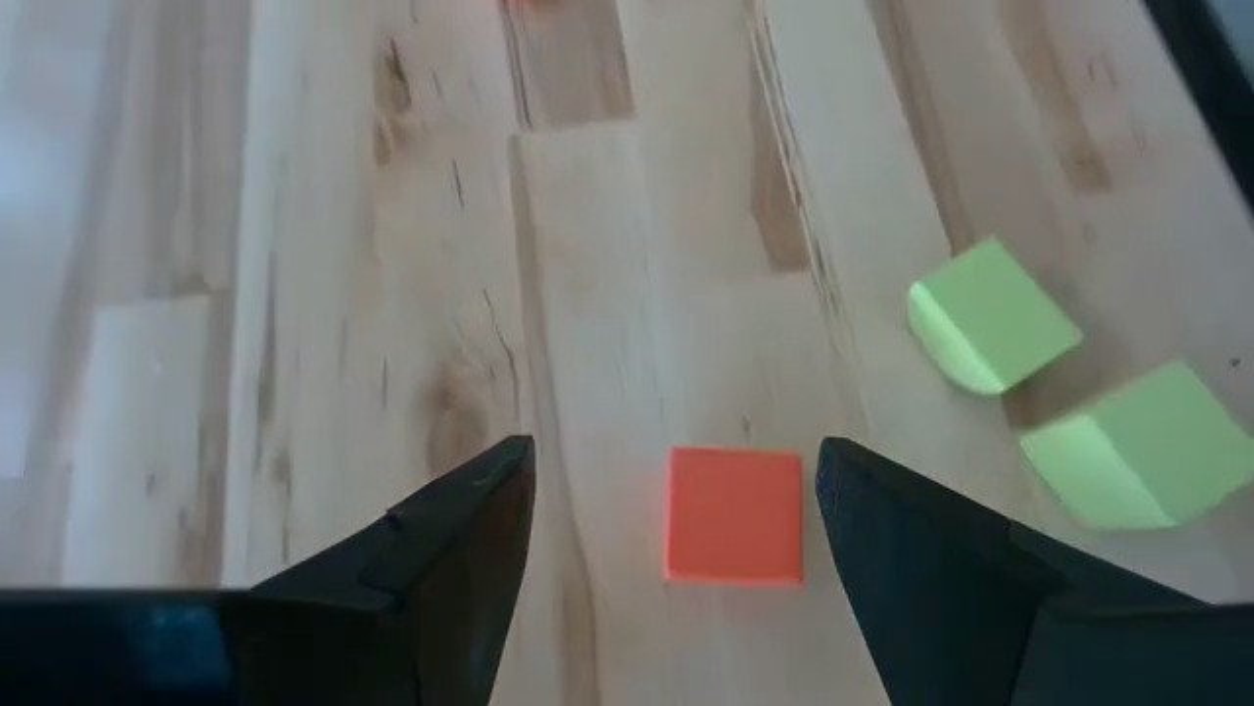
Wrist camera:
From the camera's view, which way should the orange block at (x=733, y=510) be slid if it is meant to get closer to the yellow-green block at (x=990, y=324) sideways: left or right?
right
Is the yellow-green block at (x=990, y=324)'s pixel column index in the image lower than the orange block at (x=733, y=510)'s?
no
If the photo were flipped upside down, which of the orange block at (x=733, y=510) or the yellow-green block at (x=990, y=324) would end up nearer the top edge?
the orange block
